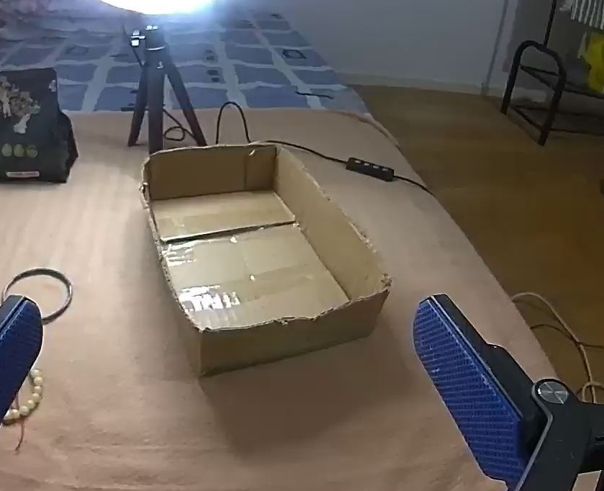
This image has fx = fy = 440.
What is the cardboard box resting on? The cardboard box is resting on a peach-coloured cloth.
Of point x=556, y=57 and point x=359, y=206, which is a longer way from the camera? It would be point x=556, y=57.
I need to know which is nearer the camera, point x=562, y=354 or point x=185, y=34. It looks like point x=562, y=354 is nearer.
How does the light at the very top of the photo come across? Very bright and overexposed
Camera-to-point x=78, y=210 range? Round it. Looks like 47 cm.
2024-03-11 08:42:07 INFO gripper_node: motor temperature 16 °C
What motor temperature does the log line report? The log line reports a motor temperature of 16 °C.
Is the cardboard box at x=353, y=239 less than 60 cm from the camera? Yes.
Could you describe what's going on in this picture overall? An open, empty cardboard box sits on a peach-coloured cloth, with a lit lamp on a small tripod behind it and a dark bag off to the left. Two blue gripper pads reach in from the sides, and a bracelet of pale beads lies near the left one. A wooden floor and a black metal rack can be seen in the background on the right.
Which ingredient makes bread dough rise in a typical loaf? Yeast
